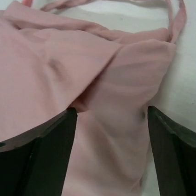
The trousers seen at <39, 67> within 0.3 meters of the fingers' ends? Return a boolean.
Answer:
true
